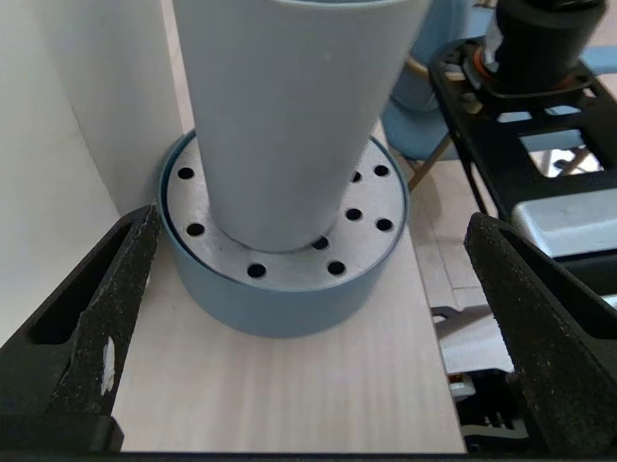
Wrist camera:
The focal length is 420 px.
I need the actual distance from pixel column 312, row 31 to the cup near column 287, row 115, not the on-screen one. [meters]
0.026 m
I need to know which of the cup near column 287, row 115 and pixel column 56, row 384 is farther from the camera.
the cup near column 287, row 115
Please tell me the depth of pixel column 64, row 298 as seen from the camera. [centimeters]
8.5 cm
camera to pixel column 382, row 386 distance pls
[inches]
8.0 in
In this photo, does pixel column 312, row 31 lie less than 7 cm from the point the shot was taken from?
no
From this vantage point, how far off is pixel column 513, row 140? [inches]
15.4 in
